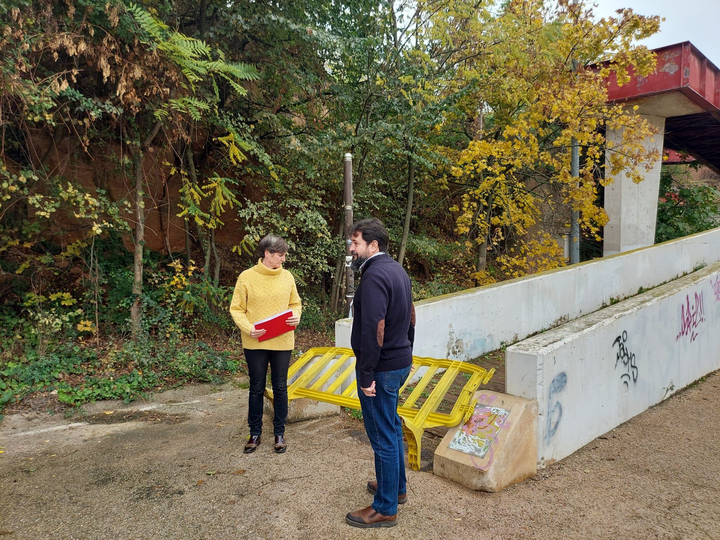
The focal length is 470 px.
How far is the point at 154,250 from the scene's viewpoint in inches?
356

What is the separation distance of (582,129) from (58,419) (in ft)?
34.6

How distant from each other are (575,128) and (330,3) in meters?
5.63

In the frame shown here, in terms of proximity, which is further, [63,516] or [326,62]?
[326,62]

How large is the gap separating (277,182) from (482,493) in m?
6.32

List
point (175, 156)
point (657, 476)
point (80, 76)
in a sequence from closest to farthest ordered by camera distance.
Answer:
point (657, 476) < point (80, 76) < point (175, 156)

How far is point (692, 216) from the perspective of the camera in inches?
620

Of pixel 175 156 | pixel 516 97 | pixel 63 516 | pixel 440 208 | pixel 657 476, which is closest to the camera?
pixel 63 516

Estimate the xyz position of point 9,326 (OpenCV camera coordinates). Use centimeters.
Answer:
(-488, 79, 651)

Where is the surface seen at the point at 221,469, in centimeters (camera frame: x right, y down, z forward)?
(-108, 155, 364)

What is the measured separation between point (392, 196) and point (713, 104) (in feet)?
29.3

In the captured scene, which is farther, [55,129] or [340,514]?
[55,129]

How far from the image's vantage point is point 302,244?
936 centimetres

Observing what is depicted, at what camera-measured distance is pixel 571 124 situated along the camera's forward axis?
9883 mm

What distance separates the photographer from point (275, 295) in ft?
12.9

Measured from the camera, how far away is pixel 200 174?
8.77m

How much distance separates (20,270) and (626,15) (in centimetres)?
1242

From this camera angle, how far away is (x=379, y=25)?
28.7ft

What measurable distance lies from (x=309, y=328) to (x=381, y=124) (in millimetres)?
4148

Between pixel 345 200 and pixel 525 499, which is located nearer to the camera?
pixel 525 499

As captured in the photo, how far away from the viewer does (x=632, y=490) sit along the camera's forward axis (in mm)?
3557

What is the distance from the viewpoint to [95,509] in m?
3.06

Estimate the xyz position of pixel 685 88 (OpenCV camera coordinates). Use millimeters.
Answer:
(7802, -4354, 11211)
